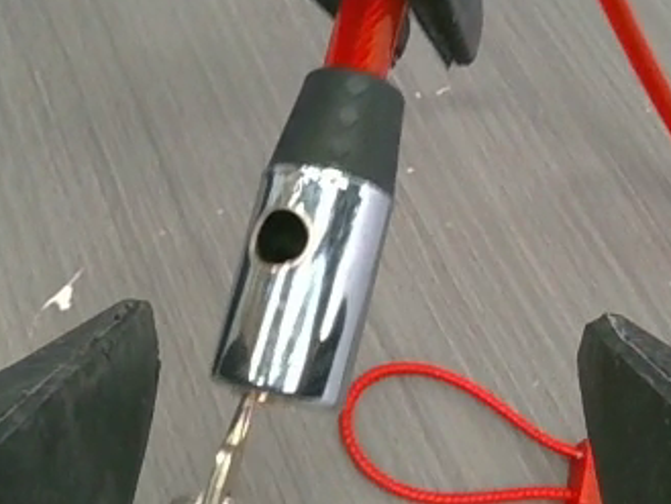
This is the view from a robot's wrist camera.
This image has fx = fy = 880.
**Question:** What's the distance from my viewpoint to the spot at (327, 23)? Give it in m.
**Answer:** 0.507

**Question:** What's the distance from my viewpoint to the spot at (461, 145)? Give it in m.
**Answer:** 0.487

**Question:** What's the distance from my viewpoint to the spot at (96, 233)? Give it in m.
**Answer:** 0.394

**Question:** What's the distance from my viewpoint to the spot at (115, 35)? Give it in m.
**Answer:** 0.456

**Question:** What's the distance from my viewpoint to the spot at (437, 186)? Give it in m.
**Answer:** 0.465

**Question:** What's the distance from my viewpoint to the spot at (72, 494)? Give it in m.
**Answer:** 0.111

